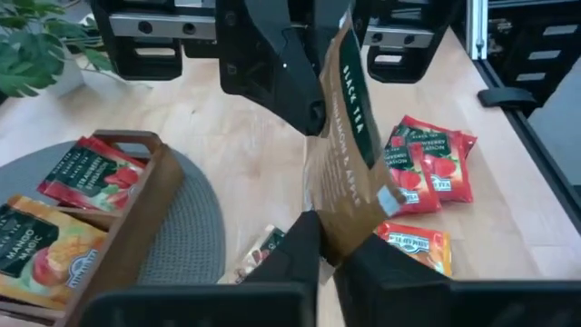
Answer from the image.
Query: Is the point at (169,233) nearer the camera than the point at (78,113), or is it the reverse? Answer in a sentence.
Result: The point at (169,233) is nearer the lens.
Query: How much distance separates the camera from the point at (274,199)? Answer in a sentence.
Result: The camera is 29.3 centimeters from the point at (274,199).
Query: What's the range from the camera to the point at (518,146)? Tell me briefly.
Result: About 30.1 centimeters.
Query: 20 centimeters: is the point at (180,20) farther than that from the camera?
Result: no
Query: Which of the point at (376,32) and the point at (542,192) is at the greater distance from the camera? Answer in a sentence.
Result: That's the point at (542,192).
